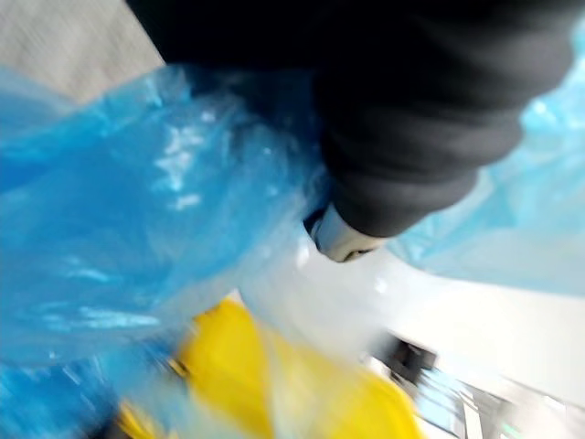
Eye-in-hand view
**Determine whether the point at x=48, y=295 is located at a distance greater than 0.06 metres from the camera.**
Yes.

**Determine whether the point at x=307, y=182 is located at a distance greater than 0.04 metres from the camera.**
Yes.

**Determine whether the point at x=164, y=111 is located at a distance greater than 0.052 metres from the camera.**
Yes.

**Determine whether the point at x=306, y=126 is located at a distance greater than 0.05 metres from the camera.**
Yes.

